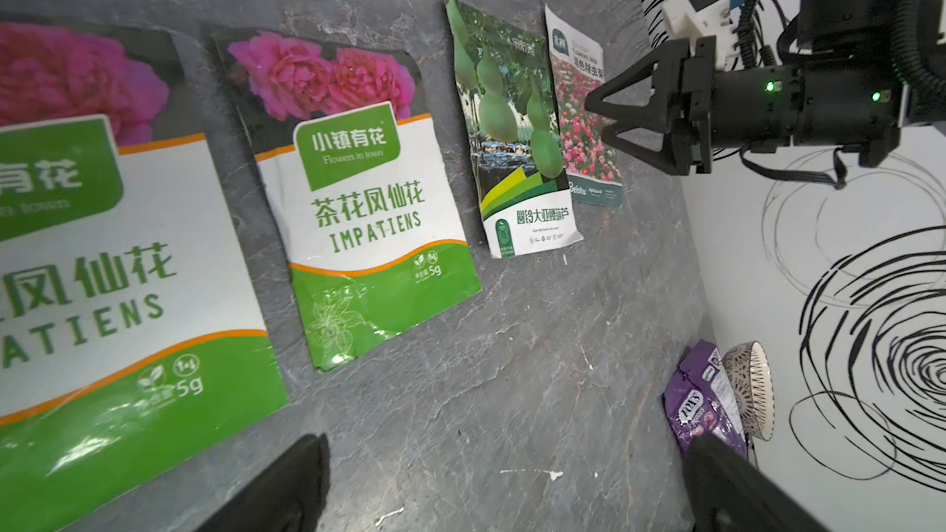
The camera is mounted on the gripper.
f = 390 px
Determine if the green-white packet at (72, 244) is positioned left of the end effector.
yep
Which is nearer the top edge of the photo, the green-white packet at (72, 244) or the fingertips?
the green-white packet at (72, 244)
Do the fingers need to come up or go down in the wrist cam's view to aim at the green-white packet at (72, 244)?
up
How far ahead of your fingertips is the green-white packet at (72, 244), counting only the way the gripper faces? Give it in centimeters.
4.6
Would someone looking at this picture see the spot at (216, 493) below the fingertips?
yep
